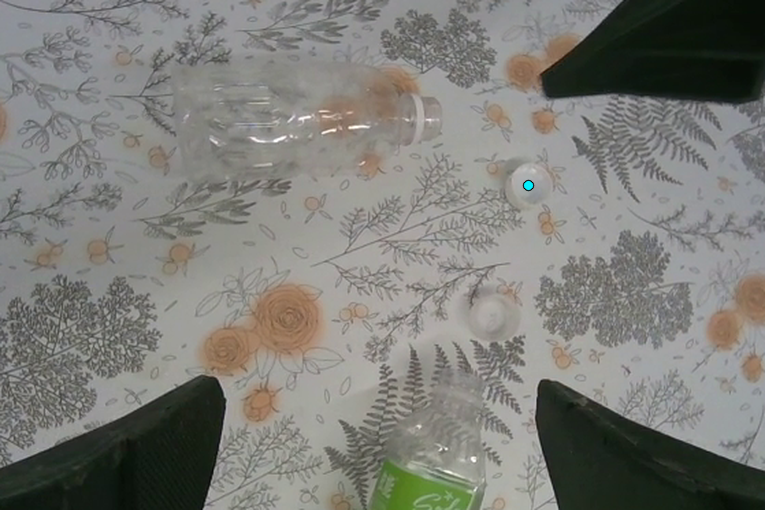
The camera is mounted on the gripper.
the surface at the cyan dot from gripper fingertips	27.8 centimetres
